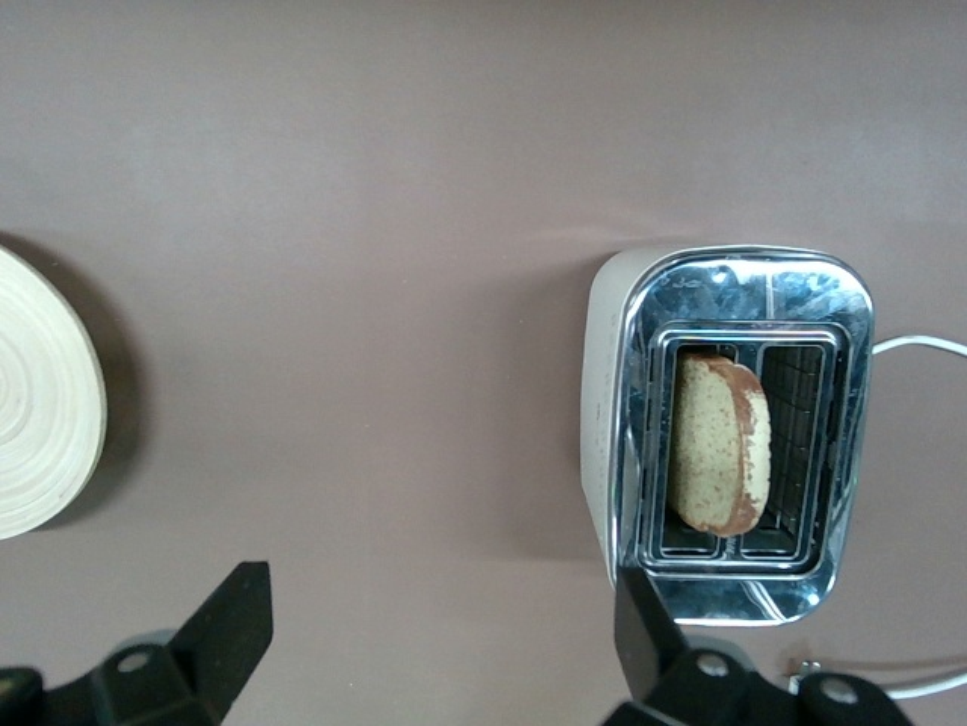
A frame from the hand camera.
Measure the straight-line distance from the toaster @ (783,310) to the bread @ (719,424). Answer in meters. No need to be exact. 0.08m
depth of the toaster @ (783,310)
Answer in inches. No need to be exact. 13in
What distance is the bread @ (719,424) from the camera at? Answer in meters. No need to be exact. 0.34m
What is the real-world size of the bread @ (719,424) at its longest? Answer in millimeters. 103mm
